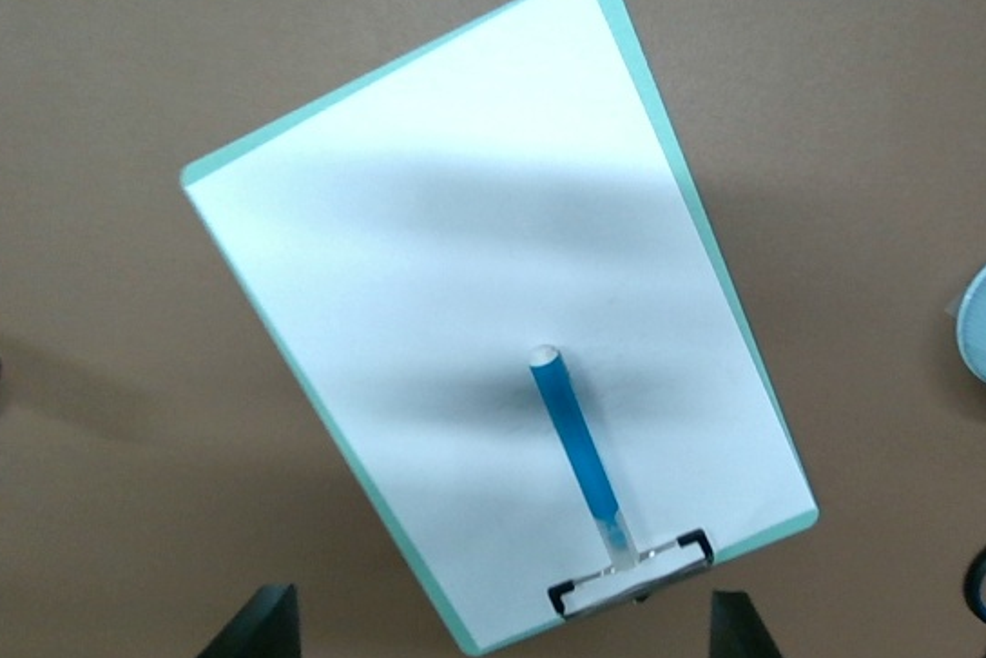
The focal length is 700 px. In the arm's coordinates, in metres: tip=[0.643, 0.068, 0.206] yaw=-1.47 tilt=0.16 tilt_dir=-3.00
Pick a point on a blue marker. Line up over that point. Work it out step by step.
Blue marker: at (546, 363)
Going straight down, the gripper lands at: (528, 366)
Offset right in the picture ≈ 0.008 m
Offset up in the picture ≈ 0.003 m
Picture right, in the arm's axes = (cos(yaw), sin(yaw)) = (cos(-1.47), sin(-1.47)) = (0.101, -0.995)
Picture up, in the arm's axes = (-sin(yaw), cos(yaw)) = (0.995, 0.101)
Move = offset right · picture right + offset up · picture up = 0.008 · (0.101, -0.995) + 0.003 · (0.995, 0.101) = (0.004, -0.008) m
Target = tip + move = (0.643, 0.068) + (0.004, -0.008) = (0.647, 0.060) m
Length of the move = √(0.004² + (-0.008)²) = 0.009 m
Lined up already (within 0.02 m)? 0.009 < 0.02, so yes
